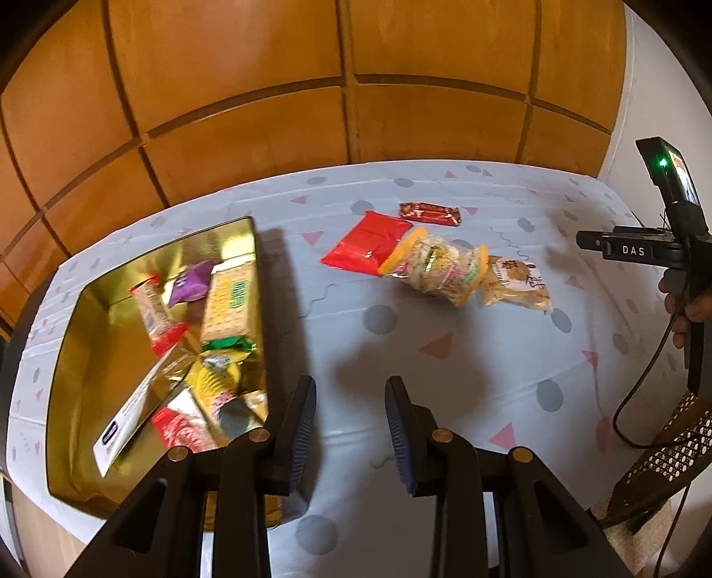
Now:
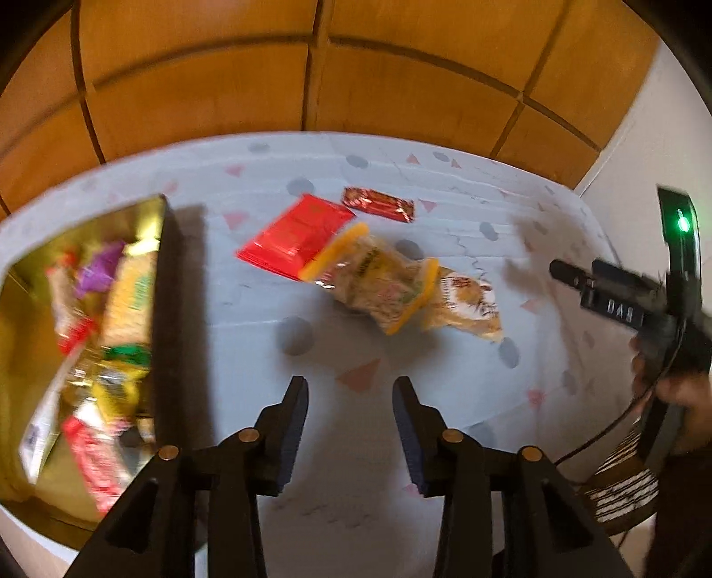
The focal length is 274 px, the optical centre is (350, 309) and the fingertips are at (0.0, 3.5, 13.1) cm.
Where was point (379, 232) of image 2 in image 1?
[435, 234]
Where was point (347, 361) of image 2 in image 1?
[426, 335]
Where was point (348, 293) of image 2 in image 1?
[420, 280]
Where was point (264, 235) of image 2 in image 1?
[341, 245]
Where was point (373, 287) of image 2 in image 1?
[440, 272]
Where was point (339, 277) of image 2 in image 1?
[411, 269]
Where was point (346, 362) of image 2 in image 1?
[425, 336]
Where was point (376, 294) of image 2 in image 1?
[443, 278]
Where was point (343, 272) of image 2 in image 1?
[413, 265]
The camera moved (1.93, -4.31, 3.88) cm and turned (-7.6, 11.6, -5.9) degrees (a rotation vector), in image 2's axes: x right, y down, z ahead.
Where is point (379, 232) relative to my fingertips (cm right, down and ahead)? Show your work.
In image 1: (435, 234)
Lens distortion: small
Without the rotation = (435, 234) rotated by (7.6, -11.6, 5.9) degrees = (388, 204)
Shift in y = 204 - 232 = -28 px
Pixels from centre = 204 - 309 = -105 px
Depth = (focal length * move down - pixels from centre * move ahead) / shift = (274 * (-4.31) - (-105) * 3.88) / (-28) = (-1180.94 - (-407.4)) / (-28) = -773.54 / (-28) = 27.6 cm
Right of the camera ≈ 3.1 cm
Down from the camera ≈ -8.1 cm
From the fingertips = (right, down, depth) - fingertips = (3.1, -8.1, 27.6) - (0.0, 3.5, 13.1) = (3.1, -11.6, 14.5) cm
Between the fingers? no
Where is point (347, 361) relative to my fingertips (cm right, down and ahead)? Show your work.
In image 1: (426, 335)
Lens distortion: small
Without the rotation = (426, 335) rotated by (7.6, -11.6, 5.9) degrees = (367, 303)
Shift in y = 303 - 361 = -58 px
Pixels from centre = 303 - 309 = -6 px
Depth = (focal length * move down - pixels from centre * move ahead) / shift = (274 * (-4.31) - (-6) * 3.88) / (-58) = (-1180.94 - (-23.28)) / (-58) = -1157.66 / (-58) = 20.0 cm
Right of the camera = (x - centre x) * depth / focal length = (347 - 350) * 20.0 / 274 = -0.2 cm
Down from the camera = (y - centre y) * depth / focal length = (361 - 309) * 20.0 / 274 = 3.8 cm
From the fingertips = (right, down, depth) - fingertips = (-0.2, 3.8, 20.0) - (0.0, 3.5, 13.1) = (-0.2, 0.3, 6.9) cm
Between the fingers? no
